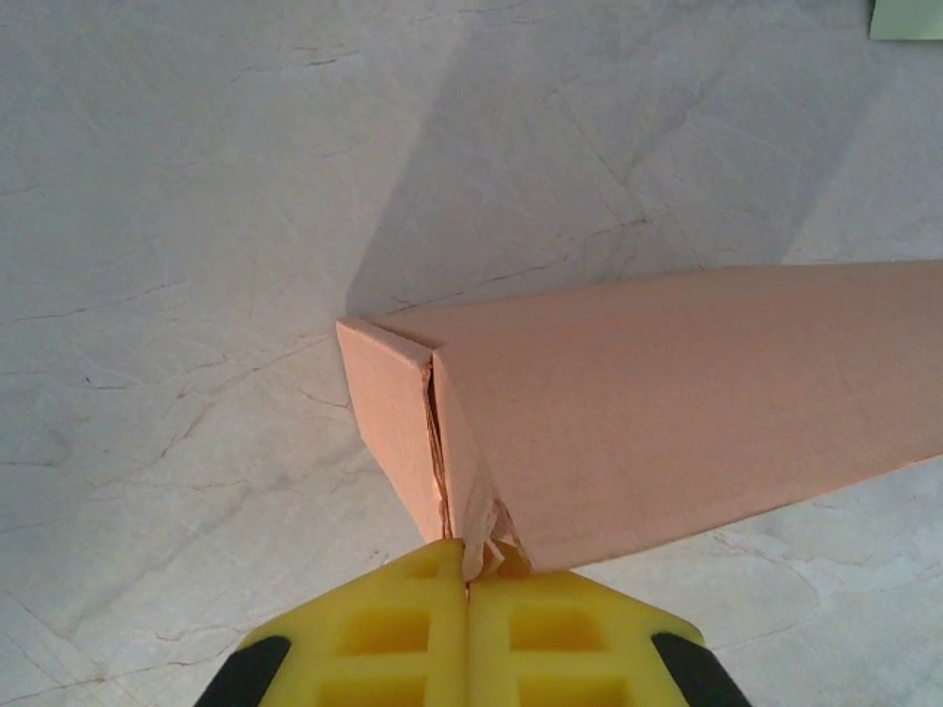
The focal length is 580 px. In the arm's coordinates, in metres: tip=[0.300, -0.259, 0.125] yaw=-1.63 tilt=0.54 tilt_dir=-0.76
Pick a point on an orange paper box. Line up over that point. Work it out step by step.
Orange paper box: at (663, 413)
Spot straight below the gripper: (350, 447)
Offset right in the image ≈ 0.036 m
Offset up in the image ≈ 0.024 m
Image right, in the arm's axes = (cos(yaw), sin(yaw)) = (cos(-1.63), sin(-1.63)) = (-0.059, -0.998)
Image up, in the arm's axes = (-sin(yaw), cos(yaw)) = (0.998, -0.059)
Move = offset right × image right + offset up × image up = 0.036 × (-0.059, -0.998) + 0.024 × (0.998, -0.059) = (0.022, -0.037) m
Goal = tip + move = (0.300, -0.259) + (0.022, -0.037) = (0.322, -0.296) m
Length of the move = √(0.022² + (-0.037)²) = 0.043 m
Lined up before moving (within 0.02 m)? 0.043 ≥ 0.02, so no
